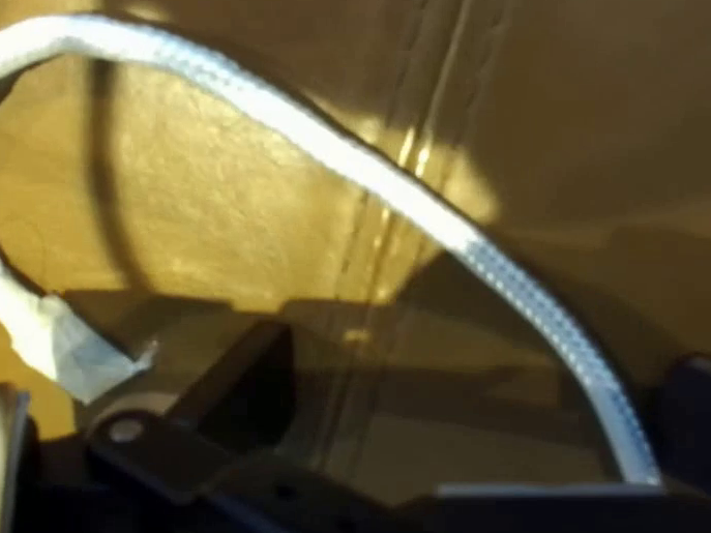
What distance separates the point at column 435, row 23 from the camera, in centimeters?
12.5 centimeters
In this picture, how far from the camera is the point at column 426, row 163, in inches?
5.2 inches
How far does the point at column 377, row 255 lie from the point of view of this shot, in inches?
5.4 inches
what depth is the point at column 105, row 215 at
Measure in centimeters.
13.9 centimeters
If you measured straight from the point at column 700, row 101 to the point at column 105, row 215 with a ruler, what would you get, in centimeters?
10.5 centimeters
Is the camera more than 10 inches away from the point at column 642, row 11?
No
